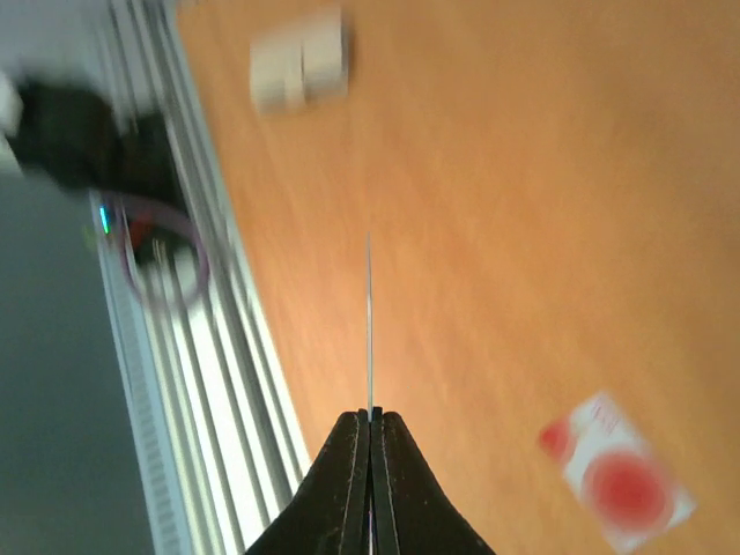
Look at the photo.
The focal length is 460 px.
<question>Find which of the spot at pixel (x=722, y=186) and the beige block at (x=302, y=58) lies farther from the camera.</question>
<answer>the beige block at (x=302, y=58)</answer>
<question>How far away does the spot at pixel (x=561, y=383) sit from the point where this was shot, in cm? No need to be exact.</question>
<answer>32 centimetres</answer>
<question>What's the depth to the spot at pixel (x=206, y=140), in cm? No need to be exact.</question>
<answer>50 centimetres</answer>
<question>The spot at pixel (x=621, y=201) vs the spot at pixel (x=64, y=435), which is nearer the lens?</question>
<answer>the spot at pixel (x=621, y=201)</answer>
